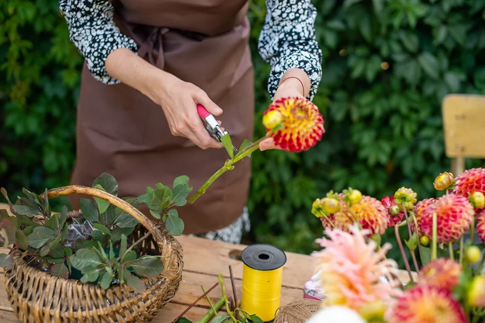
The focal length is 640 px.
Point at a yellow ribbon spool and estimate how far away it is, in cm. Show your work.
Pixel: (262, 280)
Edge pixels: (261, 318), (263, 244)
Size in pixels = sqrt((263 - 261)**2 + (318 - 244)**2) = 74 px
Physical size ~ 13.3 cm
Depth = focal length * physical size / size in pixels = 640 * 13.3 / 74 = 115.0 cm
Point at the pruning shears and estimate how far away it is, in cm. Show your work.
Pixel: (212, 125)
Edge pixels: (197, 105), (235, 153)
Size in pixels = sqrt((235 - 197)**2 + (153 - 105)**2) = 61 px
Physical size ~ 11.2 cm
Depth = focal length * physical size / size in pixels = 640 * 11.2 / 61 = 117.5 cm
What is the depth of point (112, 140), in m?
1.526
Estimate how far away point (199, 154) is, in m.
1.553
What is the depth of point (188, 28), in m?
1.416
